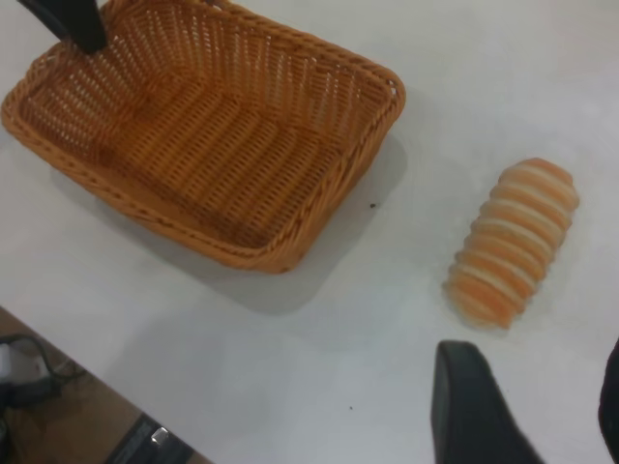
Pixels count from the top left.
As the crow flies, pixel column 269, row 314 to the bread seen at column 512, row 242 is 19.3cm.
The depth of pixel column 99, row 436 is 135.6cm.
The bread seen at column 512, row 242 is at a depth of 43.0cm.
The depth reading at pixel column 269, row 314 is 47.3cm.
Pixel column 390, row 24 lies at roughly 60.6cm from the camera.
